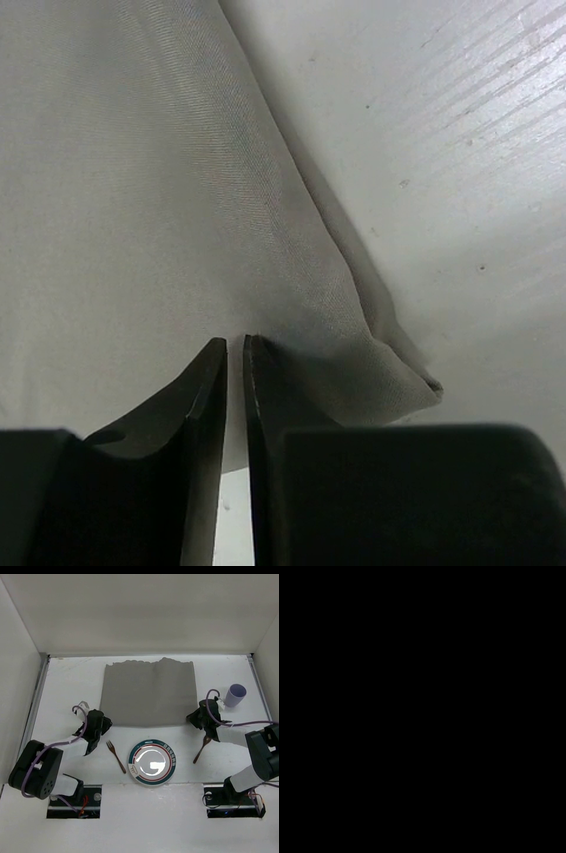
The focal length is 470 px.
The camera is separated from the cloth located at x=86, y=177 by 7.5 inches.
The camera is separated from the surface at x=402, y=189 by 4.9 inches.
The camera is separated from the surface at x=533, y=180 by 4.3 inches.
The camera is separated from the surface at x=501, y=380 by 4.8 inches.
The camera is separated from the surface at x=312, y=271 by 5.5 inches.
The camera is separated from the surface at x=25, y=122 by 8.1 inches.
